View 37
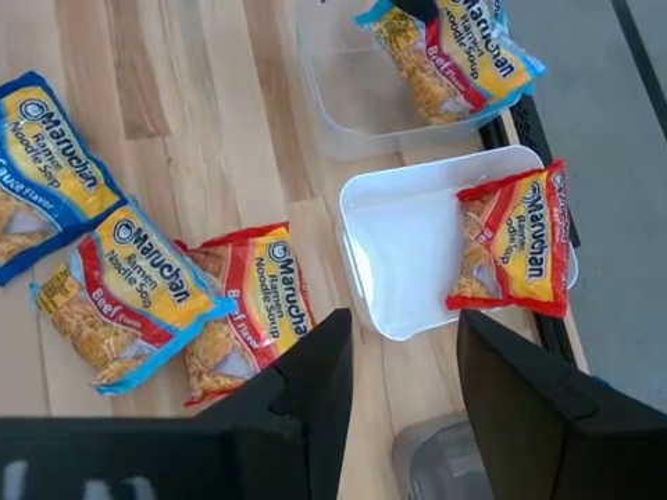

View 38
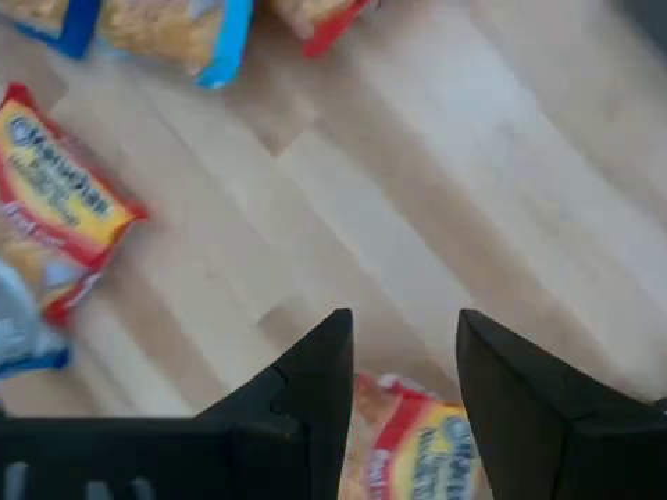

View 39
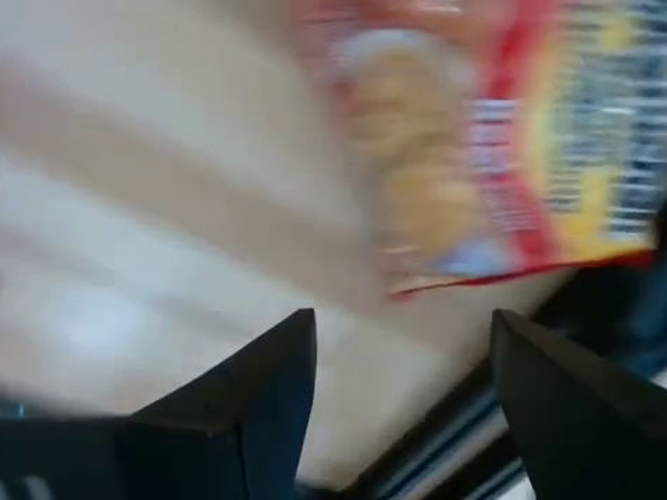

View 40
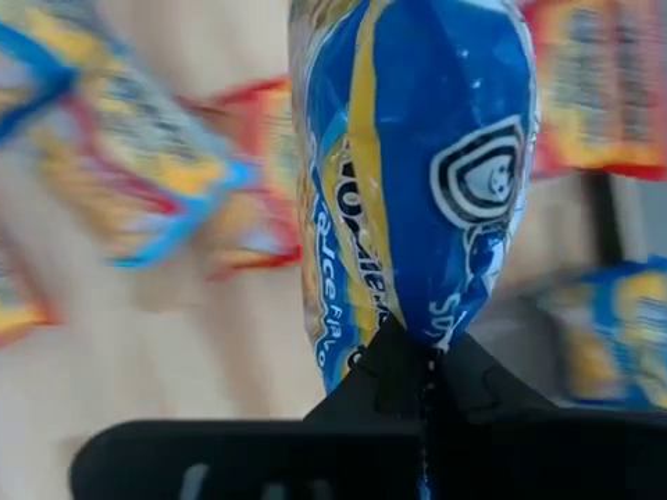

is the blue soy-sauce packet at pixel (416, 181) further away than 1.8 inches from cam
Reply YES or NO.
YES

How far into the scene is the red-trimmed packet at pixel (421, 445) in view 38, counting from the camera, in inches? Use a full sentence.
Looking through the camera, the red-trimmed packet at pixel (421, 445) in view 38 is about 11 inches away.

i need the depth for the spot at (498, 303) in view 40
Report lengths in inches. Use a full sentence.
The image puts the spot at (498, 303) in view 40 at a depth of 16 inches.

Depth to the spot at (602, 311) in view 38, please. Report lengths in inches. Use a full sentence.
Seen from the camera, the spot at (602, 311) in view 38 lies at a depth of 11 inches.

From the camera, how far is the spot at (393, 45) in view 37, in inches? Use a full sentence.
The image puts the spot at (393, 45) in view 37 at a depth of 16 inches.

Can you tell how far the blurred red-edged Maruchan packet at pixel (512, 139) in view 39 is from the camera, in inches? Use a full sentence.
Seen from the camera, the blurred red-edged Maruchan packet at pixel (512, 139) in view 39 lies at a depth of 6 inches.

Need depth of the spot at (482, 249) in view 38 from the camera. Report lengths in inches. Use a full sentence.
The camera sees the spot at (482, 249) in view 38 at a depth of 11 inches.

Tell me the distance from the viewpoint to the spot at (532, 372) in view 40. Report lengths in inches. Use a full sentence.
In camera coordinates, the spot at (532, 372) in view 40 has a depth of 16 inches.

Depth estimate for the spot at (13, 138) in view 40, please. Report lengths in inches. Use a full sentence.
The range from the camera to the spot at (13, 138) in view 40 is 14 inches.

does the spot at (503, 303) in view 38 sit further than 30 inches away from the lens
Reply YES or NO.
NO

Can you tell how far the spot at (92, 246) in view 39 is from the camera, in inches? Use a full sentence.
Seen from the camera, the spot at (92, 246) in view 39 lies at a depth of 8 inches.

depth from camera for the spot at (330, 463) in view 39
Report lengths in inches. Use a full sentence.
The depth of the spot at (330, 463) in view 39 is 12 inches.

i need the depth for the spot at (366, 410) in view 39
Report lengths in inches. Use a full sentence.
The camera is separated from the spot at (366, 410) in view 39 by 10 inches.

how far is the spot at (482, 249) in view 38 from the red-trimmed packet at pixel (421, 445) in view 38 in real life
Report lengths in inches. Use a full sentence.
The real-world distance between the red-trimmed packet at pixel (421, 445) in view 38 and the spot at (482, 249) in view 38 is approximately 5 inches.

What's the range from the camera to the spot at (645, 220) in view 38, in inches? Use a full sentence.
From the lens, the spot at (645, 220) in view 38 is about 10 inches away.

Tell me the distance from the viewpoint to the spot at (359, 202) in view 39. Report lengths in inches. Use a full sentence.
The camera sees the spot at (359, 202) in view 39 at a depth of 7 inches.

